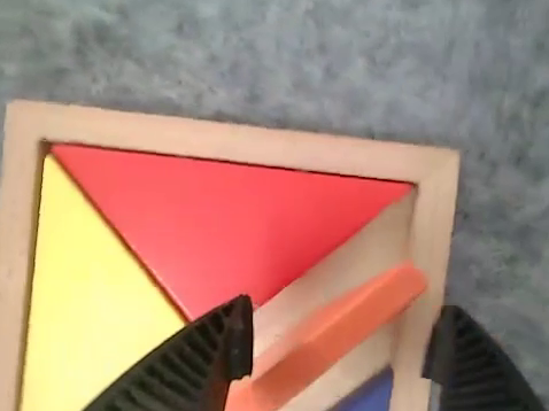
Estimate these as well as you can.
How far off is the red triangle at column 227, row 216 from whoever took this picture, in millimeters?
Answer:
~147 mm
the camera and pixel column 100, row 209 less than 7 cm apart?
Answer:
No
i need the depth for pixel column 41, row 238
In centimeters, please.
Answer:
~15.2 cm
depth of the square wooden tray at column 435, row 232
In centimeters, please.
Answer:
~14.4 cm
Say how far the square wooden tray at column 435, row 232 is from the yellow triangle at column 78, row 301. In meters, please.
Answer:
~0.104 m
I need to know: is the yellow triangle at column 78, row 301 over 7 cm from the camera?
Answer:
Yes
